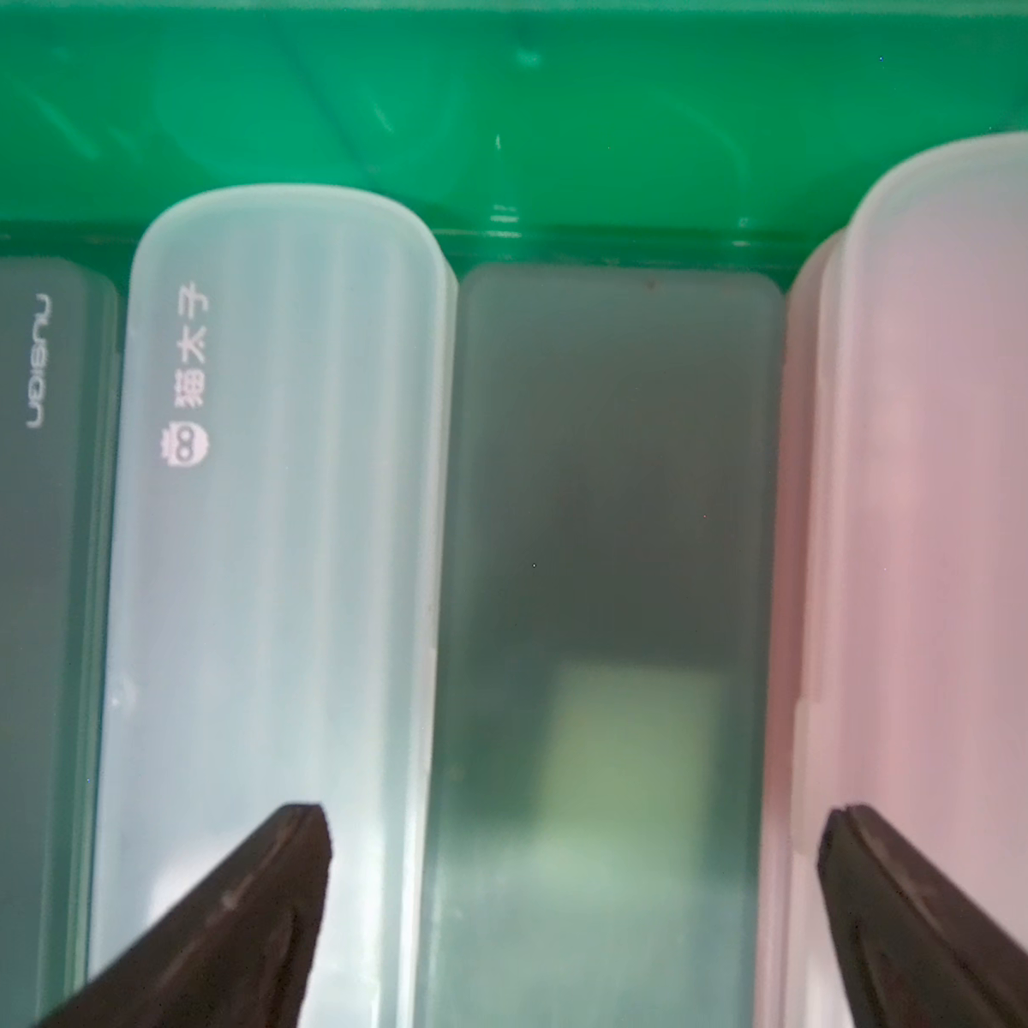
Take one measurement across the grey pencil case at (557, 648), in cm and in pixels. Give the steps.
Actual size: about 6.8 cm
Edge pixels: (439, 643), (768, 658)
Size in the image = sqrt((768 - 439)^2 + (658 - 643)^2) = 329 px
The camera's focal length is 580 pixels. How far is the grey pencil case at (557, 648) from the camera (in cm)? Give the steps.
Distance = focal length * actual size / size in the image = 580 * 6.8 / 329 = 12.0 cm
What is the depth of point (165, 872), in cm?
12.4
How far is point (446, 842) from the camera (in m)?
0.119
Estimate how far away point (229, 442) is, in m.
0.127
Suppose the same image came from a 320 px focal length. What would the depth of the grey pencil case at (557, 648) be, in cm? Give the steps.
Distance = focal length * actual size / size in the image = 320 * 6.8 / 329 = 6.6 cm
